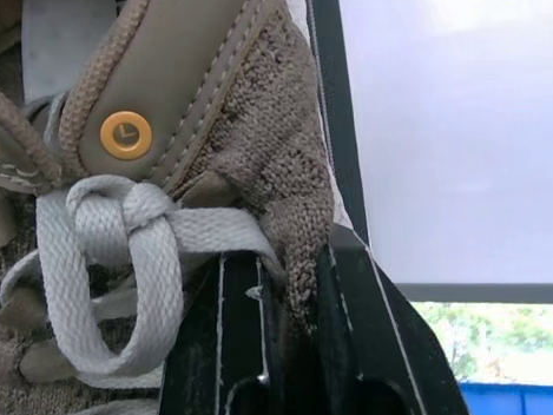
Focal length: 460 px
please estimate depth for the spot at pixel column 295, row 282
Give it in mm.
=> Maybe 82 millimeters.
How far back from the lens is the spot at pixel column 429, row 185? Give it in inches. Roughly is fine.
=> Roughly 24 inches.
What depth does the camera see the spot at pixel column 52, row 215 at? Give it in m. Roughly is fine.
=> I'd say 0.07 meters.
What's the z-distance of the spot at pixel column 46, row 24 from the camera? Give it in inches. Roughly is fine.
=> About 4 inches.
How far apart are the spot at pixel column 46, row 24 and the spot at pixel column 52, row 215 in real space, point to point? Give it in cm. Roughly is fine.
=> About 5 centimeters.
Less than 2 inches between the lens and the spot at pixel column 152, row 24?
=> Nope
